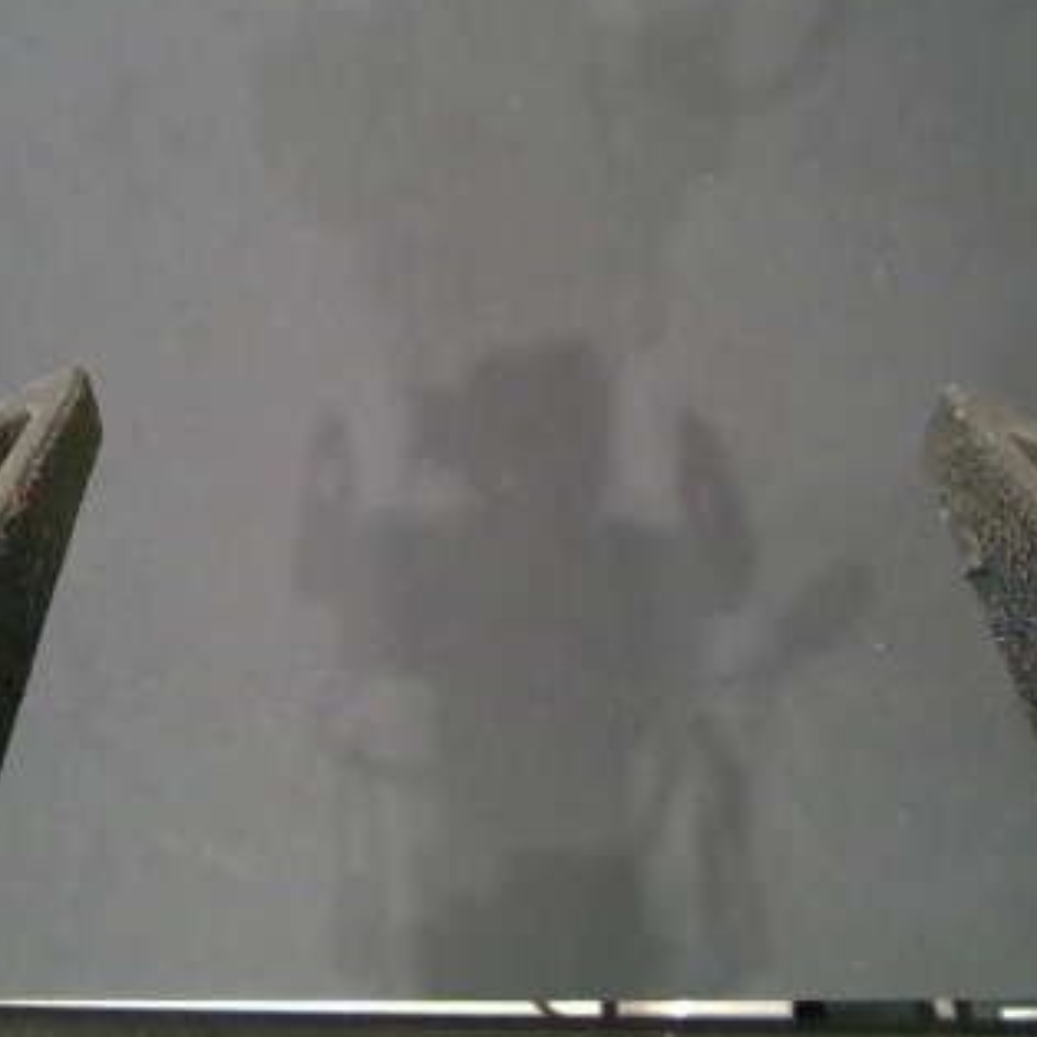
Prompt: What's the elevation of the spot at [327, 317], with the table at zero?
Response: about 0.000 meters

